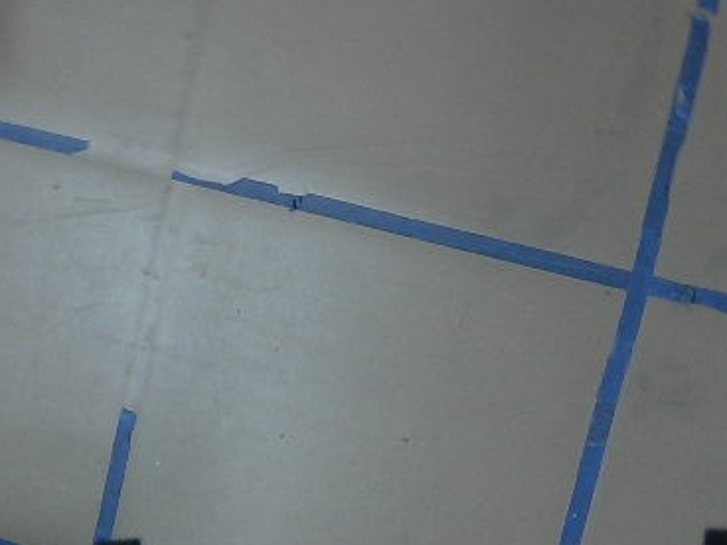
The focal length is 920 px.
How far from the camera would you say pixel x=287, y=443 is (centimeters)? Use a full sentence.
The distance between the lens and pixel x=287, y=443 is 49.5 centimeters.
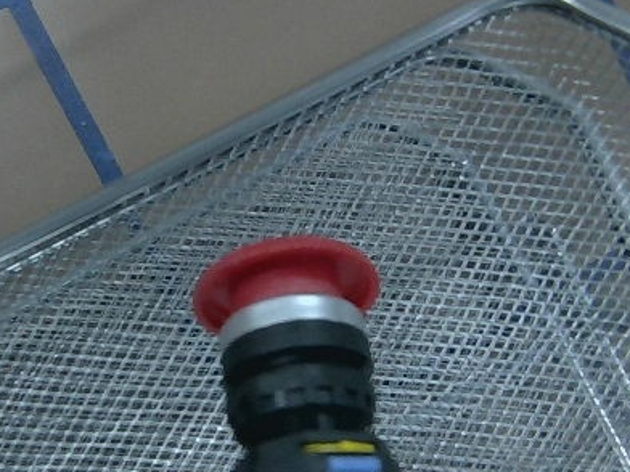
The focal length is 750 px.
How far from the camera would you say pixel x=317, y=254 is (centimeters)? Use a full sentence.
The distance between the lens and pixel x=317, y=254 is 17.4 centimeters.
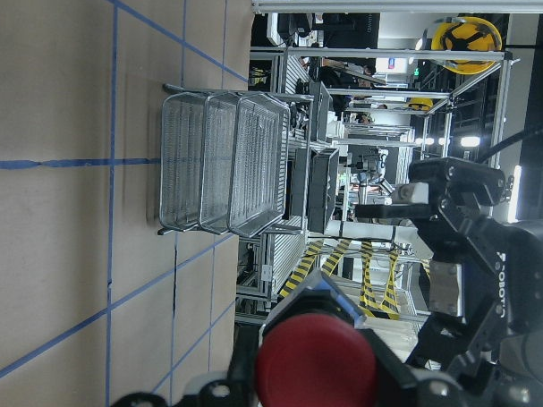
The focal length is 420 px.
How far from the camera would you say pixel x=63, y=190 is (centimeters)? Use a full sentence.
The distance between the lens and pixel x=63, y=190 is 54.6 centimeters.
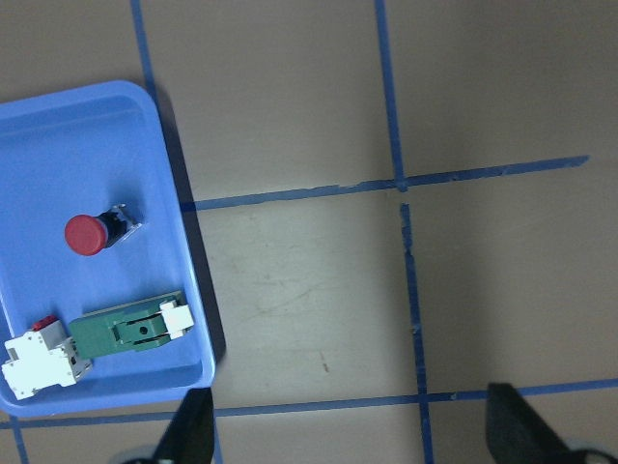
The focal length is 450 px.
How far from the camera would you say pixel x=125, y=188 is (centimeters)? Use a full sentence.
The distance between the lens and pixel x=125, y=188 is 45.8 centimeters.
